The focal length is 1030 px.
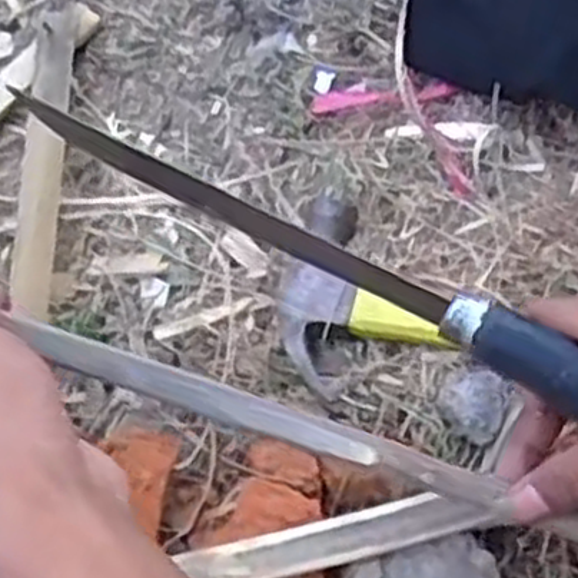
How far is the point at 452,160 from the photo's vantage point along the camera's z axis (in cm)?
49.1

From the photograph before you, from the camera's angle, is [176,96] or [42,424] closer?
[42,424]

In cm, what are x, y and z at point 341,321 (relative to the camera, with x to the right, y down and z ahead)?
(2.3, 1.4, 45.8)

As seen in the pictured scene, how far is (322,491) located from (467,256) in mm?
126

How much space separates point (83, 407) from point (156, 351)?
1.66 inches

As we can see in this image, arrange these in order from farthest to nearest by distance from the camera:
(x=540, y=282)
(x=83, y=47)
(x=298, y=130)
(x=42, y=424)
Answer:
(x=83, y=47)
(x=298, y=130)
(x=540, y=282)
(x=42, y=424)

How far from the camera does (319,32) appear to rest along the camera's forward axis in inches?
21.19

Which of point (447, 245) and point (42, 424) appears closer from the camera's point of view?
point (42, 424)

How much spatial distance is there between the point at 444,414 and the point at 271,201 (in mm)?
139

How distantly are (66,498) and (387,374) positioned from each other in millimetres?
184

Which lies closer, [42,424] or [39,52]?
[42,424]

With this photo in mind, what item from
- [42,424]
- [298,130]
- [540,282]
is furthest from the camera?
[298,130]

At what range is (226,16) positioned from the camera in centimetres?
55.9

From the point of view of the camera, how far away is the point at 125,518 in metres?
0.32

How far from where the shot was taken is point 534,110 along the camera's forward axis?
19.65 inches

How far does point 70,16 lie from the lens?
559 mm

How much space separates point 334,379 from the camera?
0.46 m

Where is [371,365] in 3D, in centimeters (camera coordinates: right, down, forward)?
(3.7, 3.4, 45.8)

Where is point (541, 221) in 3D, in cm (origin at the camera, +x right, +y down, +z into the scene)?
(11.8, -3.2, 47.5)

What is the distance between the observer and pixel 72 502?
311 millimetres

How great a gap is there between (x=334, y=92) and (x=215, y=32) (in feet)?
0.27

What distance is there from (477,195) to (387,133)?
0.06 m

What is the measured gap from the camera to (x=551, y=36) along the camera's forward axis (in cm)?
44.9
